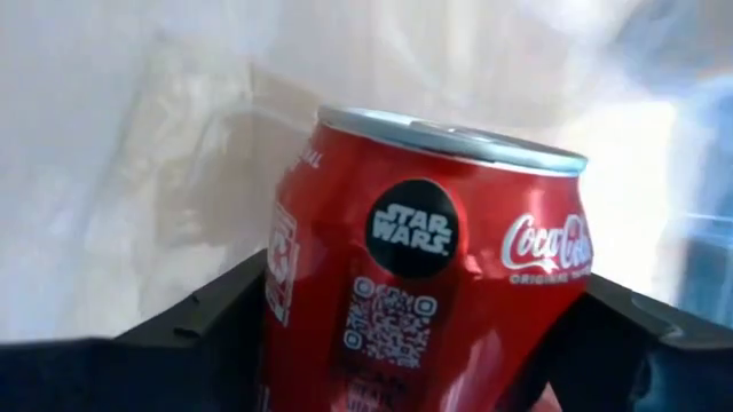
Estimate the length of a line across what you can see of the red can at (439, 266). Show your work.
Actual size ≈ 6.3 cm
Edge pixels: (268, 258), (587, 274)
Size in the image = sqrt((587 - 268)^2 + (274 - 258)^2) = 319 px
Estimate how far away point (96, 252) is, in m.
0.142
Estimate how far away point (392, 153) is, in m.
0.061
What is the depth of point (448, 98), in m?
0.162
